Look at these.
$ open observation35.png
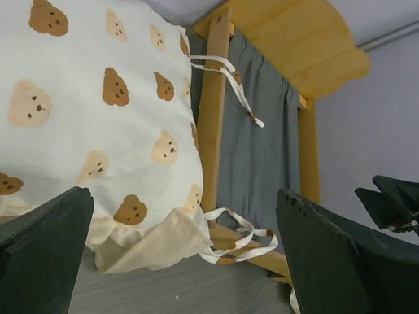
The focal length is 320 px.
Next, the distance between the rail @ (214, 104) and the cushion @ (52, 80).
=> 33.0 cm
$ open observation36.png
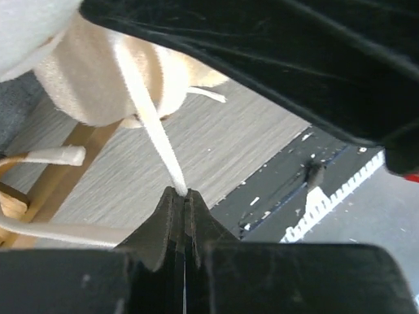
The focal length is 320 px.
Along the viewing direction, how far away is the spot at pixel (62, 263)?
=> 3.2 cm
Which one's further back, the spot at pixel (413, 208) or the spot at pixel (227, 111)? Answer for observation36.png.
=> The spot at pixel (413, 208)
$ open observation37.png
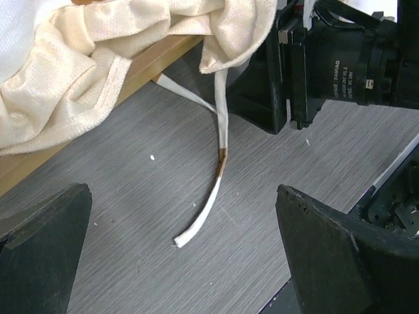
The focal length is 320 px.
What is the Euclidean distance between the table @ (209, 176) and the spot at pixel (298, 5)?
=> 17.4 cm
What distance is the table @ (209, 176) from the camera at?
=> 32.8 cm
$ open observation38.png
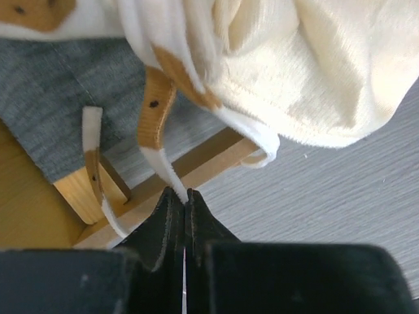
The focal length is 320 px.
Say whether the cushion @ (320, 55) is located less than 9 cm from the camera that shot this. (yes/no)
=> No
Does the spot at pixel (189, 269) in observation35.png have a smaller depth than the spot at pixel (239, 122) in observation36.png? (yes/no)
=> No
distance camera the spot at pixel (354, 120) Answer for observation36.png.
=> 7.8 cm
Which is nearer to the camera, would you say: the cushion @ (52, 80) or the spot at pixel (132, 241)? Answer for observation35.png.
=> The cushion @ (52, 80)
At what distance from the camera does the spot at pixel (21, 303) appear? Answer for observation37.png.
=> 8.5 cm
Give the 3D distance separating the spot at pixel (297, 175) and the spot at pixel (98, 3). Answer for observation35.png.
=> 56.5 cm
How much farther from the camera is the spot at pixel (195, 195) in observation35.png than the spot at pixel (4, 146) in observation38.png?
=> 22.1 cm
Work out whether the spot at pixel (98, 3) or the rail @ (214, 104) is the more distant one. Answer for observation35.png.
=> The rail @ (214, 104)
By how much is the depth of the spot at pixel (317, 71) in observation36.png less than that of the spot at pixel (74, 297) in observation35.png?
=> 28.9 cm
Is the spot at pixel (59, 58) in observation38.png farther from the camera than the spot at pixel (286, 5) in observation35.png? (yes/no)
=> No
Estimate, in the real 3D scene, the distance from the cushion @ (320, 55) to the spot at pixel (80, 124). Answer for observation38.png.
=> 12.9 cm
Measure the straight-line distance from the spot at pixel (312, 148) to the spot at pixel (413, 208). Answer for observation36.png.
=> 25.6 cm
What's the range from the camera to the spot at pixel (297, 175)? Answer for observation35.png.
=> 74.8 cm
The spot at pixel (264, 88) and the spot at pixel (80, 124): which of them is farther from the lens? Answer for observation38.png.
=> The spot at pixel (80, 124)
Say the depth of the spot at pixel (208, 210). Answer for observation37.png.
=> 32.0 cm
